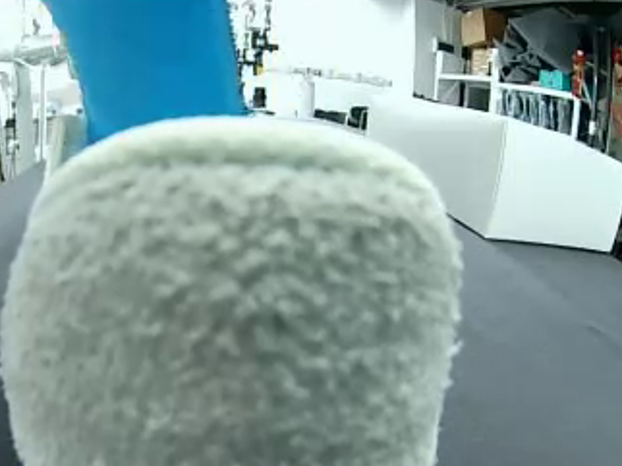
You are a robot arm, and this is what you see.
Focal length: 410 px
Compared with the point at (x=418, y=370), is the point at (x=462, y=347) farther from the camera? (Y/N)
Y
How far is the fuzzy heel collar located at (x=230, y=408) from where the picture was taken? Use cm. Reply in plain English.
The depth is 4.1 cm.
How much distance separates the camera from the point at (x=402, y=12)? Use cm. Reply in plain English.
About 438.3 cm from the camera.
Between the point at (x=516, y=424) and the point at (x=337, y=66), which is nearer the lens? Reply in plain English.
Looks like the point at (x=516, y=424).
